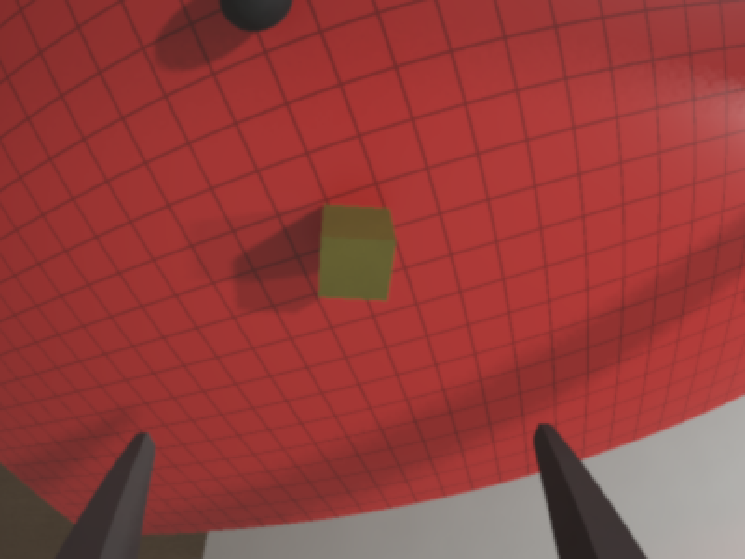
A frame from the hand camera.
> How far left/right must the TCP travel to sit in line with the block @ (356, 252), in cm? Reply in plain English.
For the block @ (356, 252): 0.7 cm to the right.
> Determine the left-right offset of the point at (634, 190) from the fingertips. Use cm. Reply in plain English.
About 15.2 cm to the right, I think.
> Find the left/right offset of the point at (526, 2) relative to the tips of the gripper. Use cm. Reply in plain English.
7.8 cm to the right, roughly.
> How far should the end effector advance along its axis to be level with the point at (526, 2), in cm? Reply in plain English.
12.5 cm along the approach axis.
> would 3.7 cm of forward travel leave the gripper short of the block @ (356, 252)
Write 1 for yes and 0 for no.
1
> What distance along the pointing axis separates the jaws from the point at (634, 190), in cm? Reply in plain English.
Still 12.1 cm.
